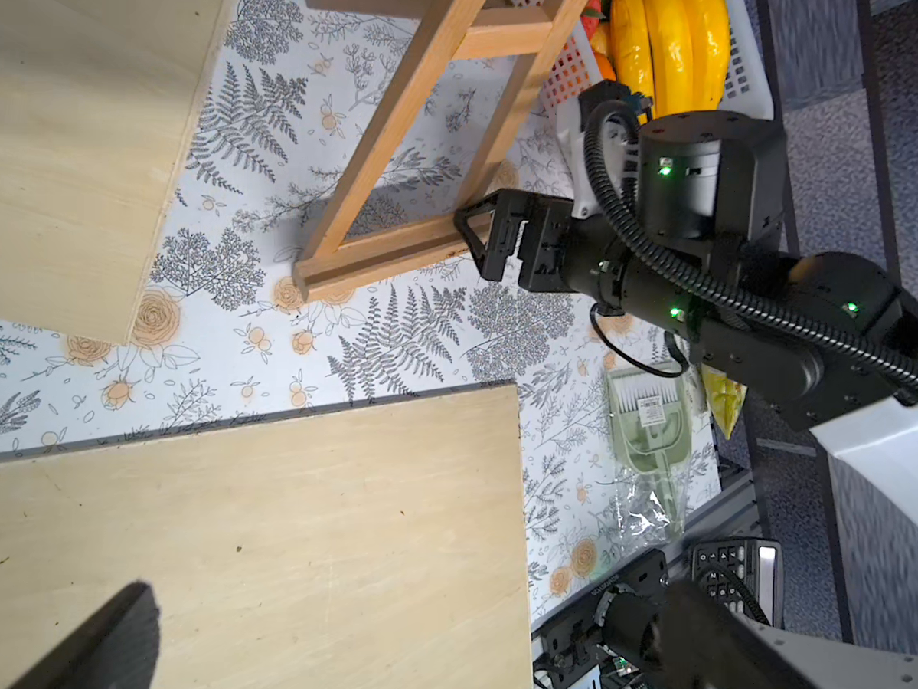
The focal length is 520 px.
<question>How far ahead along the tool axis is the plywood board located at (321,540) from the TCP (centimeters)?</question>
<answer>24.2 centimeters</answer>
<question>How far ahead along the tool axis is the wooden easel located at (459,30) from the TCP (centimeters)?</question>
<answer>23.1 centimeters</answer>
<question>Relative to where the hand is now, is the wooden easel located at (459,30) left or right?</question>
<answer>right</answer>
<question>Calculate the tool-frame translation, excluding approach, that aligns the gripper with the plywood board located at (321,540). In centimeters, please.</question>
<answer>6.8 centimeters to the left and 26.9 centimeters down</answer>
